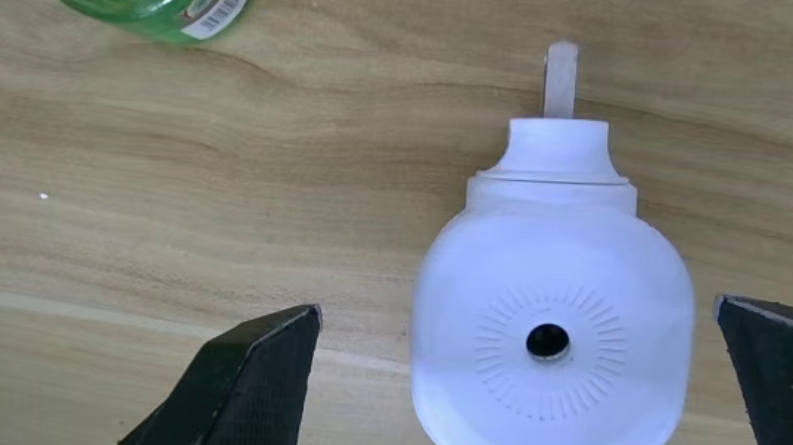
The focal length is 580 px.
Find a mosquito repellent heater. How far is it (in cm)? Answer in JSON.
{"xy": [552, 339], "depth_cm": 10.0}
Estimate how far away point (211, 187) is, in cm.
15.2
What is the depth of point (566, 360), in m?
0.096
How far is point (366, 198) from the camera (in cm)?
15.0
